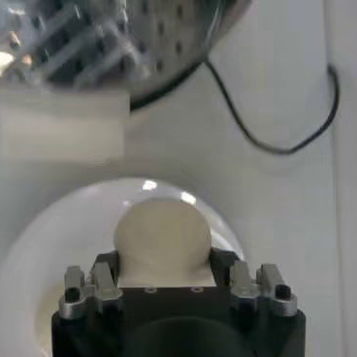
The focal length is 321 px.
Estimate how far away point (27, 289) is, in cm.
36.5
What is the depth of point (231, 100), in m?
0.405
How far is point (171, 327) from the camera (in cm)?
13.2
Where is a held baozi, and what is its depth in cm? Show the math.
Location: (162, 240)
Edges: (114, 243), (211, 241)
Size in pixels = sqrt((211 - 114)^2 + (243 - 241)^2) = 97 px
Actual size: about 6.8 cm
Distance from the camera = focal length * actual size / size in pixels = 321 * 6.8 / 97 = 22.5 cm
